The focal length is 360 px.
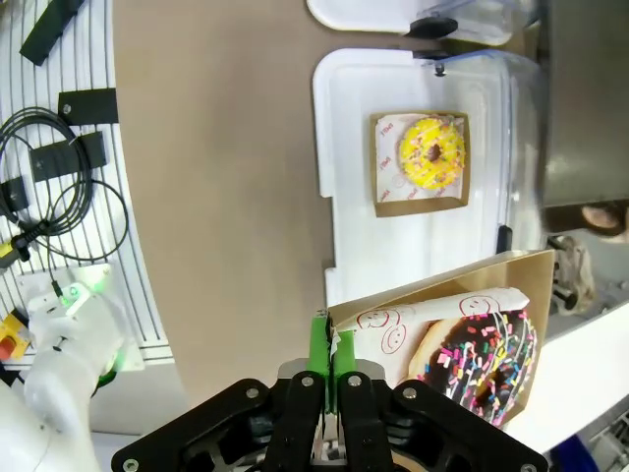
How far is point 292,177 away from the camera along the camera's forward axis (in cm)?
44.4

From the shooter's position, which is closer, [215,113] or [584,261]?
[215,113]

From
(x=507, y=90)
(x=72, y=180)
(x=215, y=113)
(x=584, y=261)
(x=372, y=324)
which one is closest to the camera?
(x=372, y=324)

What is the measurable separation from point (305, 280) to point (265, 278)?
0.055 m

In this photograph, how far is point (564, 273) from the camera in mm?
1225

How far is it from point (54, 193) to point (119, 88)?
0.279 meters

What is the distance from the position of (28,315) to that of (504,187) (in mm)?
924

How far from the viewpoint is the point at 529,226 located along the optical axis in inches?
19.93

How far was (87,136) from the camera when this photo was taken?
48.1 cm

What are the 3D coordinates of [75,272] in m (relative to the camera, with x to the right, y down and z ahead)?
(-0.443, 0.053, 0.553)

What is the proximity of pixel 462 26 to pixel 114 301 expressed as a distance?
729 mm

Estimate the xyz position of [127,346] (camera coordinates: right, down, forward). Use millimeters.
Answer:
(-373, 203, 622)

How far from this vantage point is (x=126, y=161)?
0.395 m

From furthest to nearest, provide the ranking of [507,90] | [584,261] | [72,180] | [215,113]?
[584,261], [72,180], [507,90], [215,113]

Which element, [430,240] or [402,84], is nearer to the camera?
[402,84]

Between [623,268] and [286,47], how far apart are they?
2.040 m

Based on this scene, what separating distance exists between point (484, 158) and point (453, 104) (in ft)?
0.328

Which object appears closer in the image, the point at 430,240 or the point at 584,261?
the point at 430,240

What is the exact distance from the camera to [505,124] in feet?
1.537

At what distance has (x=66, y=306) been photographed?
20.33 inches

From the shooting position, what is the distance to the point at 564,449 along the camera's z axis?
7.204 ft

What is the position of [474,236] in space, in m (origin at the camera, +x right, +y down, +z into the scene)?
(0.249, -0.012, 0.523)

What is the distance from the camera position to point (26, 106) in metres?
0.442
